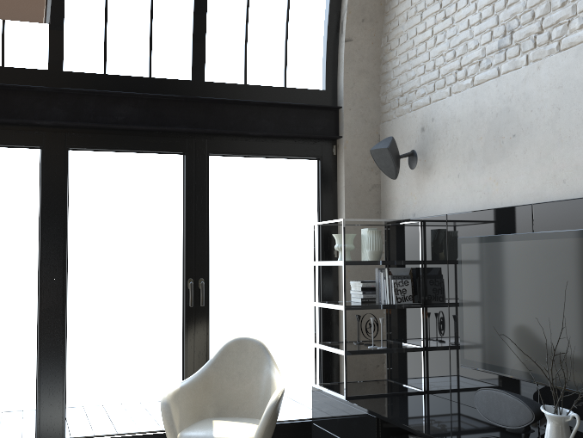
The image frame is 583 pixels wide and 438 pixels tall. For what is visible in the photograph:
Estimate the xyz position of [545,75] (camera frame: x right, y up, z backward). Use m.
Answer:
(1.36, 0.77, -4.07)

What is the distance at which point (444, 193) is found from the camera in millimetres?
5056

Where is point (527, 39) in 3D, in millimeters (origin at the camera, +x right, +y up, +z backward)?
(1319, 1004, -4230)

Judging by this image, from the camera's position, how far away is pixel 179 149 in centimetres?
560

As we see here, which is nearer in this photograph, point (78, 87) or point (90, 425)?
point (78, 87)

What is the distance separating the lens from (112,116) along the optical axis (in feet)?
17.8

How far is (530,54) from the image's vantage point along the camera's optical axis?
421 centimetres

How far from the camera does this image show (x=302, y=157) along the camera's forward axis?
5921mm

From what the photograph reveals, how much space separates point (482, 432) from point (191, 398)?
5.97ft

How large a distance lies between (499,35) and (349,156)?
1726 mm

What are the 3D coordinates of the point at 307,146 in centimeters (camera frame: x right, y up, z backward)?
(12, 56, -593)

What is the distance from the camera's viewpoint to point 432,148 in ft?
17.1

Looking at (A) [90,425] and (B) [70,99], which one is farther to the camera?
(A) [90,425]

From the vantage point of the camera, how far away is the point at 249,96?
579 cm

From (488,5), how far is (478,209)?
1238 mm

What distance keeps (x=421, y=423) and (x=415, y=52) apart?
2.67 m

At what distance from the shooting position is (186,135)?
564 cm

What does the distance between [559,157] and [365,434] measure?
6.43ft

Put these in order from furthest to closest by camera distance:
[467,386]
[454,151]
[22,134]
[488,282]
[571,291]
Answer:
[22,134]
[454,151]
[467,386]
[488,282]
[571,291]

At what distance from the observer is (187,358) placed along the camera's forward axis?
18.2 feet

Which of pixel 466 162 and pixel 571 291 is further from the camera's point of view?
pixel 466 162

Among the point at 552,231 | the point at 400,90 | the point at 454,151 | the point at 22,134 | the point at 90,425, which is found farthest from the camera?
the point at 90,425

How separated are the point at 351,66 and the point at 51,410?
3341mm
